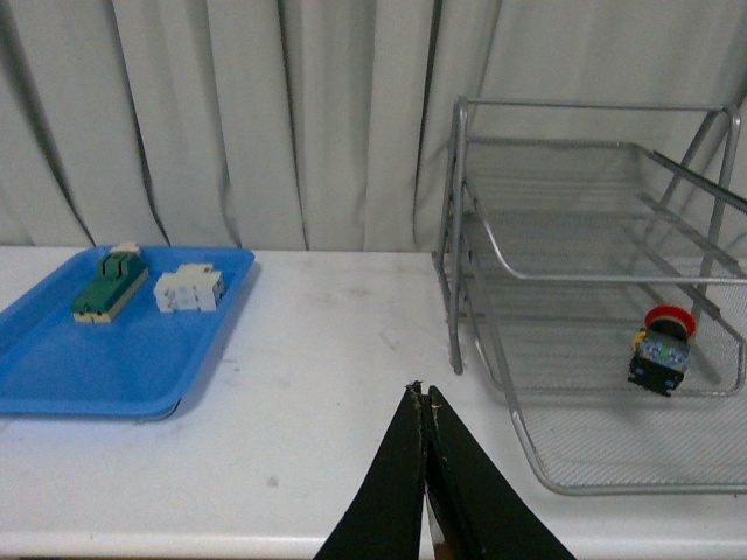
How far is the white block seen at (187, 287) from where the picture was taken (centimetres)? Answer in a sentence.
The camera is separated from the white block seen at (187, 287) by 59.3 centimetres.
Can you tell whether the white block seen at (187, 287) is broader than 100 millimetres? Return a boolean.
false
